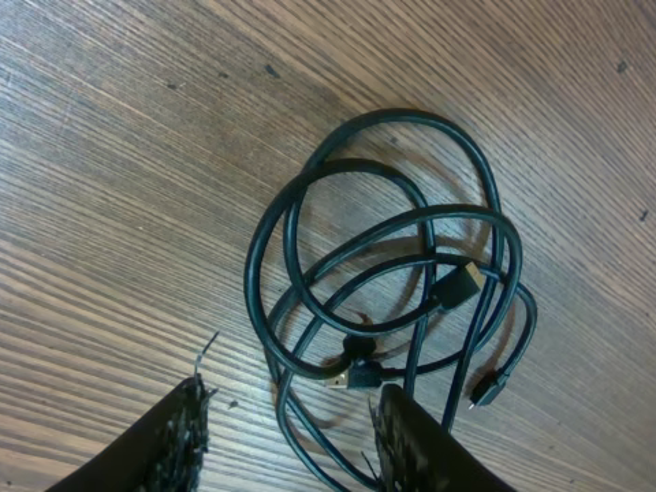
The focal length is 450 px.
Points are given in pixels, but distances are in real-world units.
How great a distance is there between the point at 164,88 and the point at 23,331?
0.422 feet

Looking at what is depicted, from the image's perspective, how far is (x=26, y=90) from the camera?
150 mm

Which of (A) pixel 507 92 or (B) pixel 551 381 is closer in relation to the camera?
(A) pixel 507 92

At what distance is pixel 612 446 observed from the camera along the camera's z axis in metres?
0.37

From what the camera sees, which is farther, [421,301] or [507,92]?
[421,301]

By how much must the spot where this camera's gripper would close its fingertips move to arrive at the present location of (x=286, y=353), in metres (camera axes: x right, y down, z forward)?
(-0.011, 0.014, 0.104)

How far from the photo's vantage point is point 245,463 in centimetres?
27.1

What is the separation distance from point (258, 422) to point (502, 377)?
0.15 metres

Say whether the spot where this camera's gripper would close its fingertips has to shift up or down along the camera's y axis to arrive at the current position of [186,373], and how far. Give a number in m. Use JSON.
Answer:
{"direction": "down", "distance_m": 0.033}

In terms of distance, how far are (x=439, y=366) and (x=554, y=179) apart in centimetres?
12.1

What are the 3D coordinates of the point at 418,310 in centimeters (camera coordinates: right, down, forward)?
(4.3, 3.1, 21.7)

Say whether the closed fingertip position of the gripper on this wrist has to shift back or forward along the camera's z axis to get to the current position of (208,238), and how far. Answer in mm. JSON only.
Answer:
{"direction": "forward", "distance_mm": 100}

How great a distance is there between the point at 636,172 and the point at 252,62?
0.20 m

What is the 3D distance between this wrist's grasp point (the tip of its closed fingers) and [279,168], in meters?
0.12

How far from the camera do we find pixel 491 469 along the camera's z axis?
34.2 centimetres

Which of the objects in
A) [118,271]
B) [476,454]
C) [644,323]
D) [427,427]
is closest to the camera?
[427,427]

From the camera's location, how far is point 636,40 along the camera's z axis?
204mm

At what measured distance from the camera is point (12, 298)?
0.601 feet

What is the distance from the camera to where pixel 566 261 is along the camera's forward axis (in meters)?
0.26

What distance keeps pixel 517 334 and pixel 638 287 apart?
0.08 m

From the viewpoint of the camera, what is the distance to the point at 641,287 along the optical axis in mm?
285

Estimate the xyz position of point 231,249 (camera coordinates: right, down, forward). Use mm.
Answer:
(-44, 2, 200)

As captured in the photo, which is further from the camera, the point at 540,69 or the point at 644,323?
the point at 644,323

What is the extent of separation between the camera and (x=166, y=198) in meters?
0.18

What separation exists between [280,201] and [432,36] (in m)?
0.09

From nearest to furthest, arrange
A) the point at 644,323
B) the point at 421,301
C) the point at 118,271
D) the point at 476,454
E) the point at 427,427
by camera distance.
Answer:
the point at 427,427
the point at 118,271
the point at 421,301
the point at 644,323
the point at 476,454

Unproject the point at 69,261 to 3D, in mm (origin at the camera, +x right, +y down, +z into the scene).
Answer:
(-111, 7, 182)
